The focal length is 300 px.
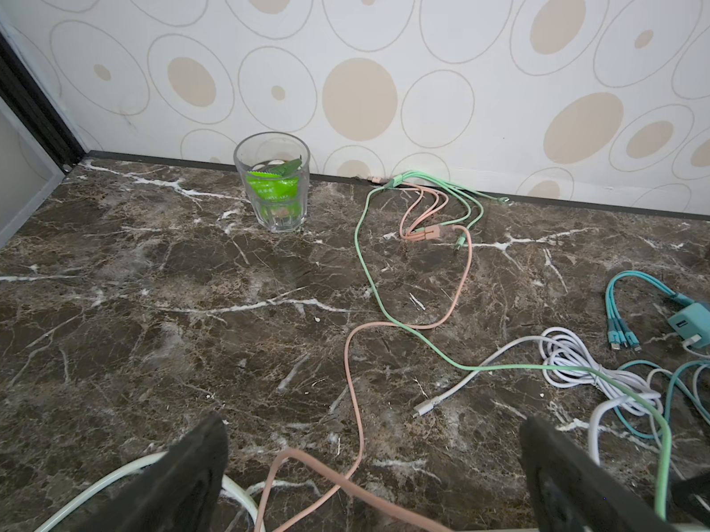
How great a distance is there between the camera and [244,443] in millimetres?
264

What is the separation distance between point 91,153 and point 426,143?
20.24 inches

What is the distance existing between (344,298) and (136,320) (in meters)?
0.21

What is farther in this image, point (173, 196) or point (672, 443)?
point (173, 196)

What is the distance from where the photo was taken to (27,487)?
0.24 metres

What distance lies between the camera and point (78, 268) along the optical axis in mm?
351

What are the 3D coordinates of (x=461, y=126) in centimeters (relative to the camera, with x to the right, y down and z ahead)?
(16.1, -19.5, 43.5)

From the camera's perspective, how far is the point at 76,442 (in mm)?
260

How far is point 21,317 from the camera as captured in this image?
31.7 cm

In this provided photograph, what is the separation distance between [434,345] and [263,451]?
0.624 feet

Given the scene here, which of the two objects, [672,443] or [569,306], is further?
[569,306]

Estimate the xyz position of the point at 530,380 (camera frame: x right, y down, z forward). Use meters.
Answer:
(0.189, 0.115, 0.307)

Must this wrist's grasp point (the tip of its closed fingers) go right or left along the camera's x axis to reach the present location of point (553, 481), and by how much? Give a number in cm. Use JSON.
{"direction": "right", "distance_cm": 4.7}

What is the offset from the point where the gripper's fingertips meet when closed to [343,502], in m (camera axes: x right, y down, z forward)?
(-0.015, 0.131, 0.149)

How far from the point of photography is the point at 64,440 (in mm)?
260

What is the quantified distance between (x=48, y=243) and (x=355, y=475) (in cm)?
41.9

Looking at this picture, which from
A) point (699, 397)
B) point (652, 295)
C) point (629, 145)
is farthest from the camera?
point (629, 145)

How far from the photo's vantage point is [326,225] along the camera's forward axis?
41.2cm

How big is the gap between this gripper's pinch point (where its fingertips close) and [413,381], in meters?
0.22

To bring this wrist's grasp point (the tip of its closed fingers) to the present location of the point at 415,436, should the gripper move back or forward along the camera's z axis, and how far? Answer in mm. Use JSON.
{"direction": "forward", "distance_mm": 177}

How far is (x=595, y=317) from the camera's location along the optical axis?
0.36m

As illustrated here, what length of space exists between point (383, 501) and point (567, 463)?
0.22 m

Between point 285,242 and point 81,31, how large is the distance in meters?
0.33

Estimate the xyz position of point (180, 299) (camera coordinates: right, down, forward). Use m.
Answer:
(-0.188, 0.034, 0.337)

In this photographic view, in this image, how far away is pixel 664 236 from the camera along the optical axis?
0.45m

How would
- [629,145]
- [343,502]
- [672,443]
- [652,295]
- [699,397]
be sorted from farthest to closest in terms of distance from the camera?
[629,145], [652,295], [699,397], [672,443], [343,502]
